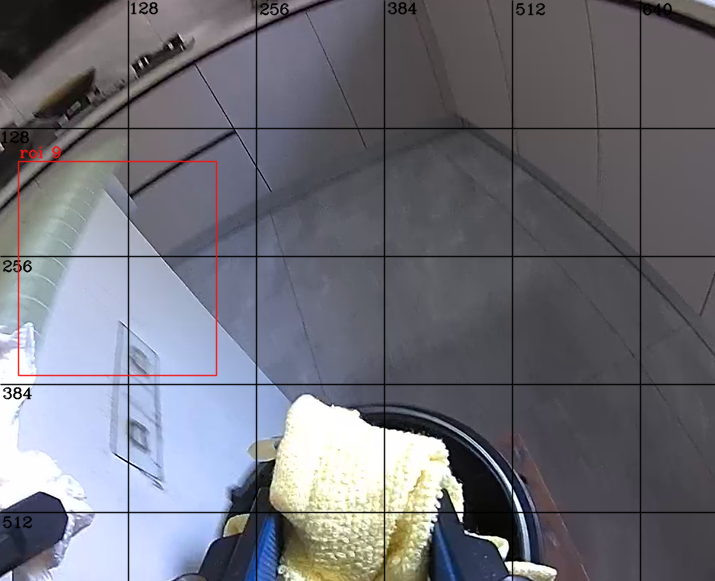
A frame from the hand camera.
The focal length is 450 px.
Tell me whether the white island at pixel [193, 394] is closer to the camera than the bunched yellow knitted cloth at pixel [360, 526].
no
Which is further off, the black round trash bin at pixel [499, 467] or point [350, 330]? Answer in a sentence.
Out of the black round trash bin at pixel [499, 467] and point [350, 330], the one further from the camera is point [350, 330].
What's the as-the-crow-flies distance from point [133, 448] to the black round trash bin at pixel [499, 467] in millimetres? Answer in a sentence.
The actual distance between point [133, 448] and the black round trash bin at pixel [499, 467] is close to 354 mm.
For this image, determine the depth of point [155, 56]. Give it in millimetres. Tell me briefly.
The distance from the camera to point [155, 56] is 1540 mm.
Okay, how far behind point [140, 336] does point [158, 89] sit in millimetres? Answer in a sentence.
Relative to the camera, point [158, 89] is deeper than point [140, 336] by 879 mm.
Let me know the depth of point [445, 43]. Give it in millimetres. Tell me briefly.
From the lens, point [445, 43] is about 1539 mm away.
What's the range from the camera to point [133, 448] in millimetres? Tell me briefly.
Point [133, 448] has a depth from the camera of 401 mm.
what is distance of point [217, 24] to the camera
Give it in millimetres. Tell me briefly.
The depth of point [217, 24] is 1637 mm.
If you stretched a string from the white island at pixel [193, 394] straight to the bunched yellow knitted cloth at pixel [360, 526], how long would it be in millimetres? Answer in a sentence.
Going straight from the white island at pixel [193, 394] to the bunched yellow knitted cloth at pixel [360, 526] covers 572 mm.
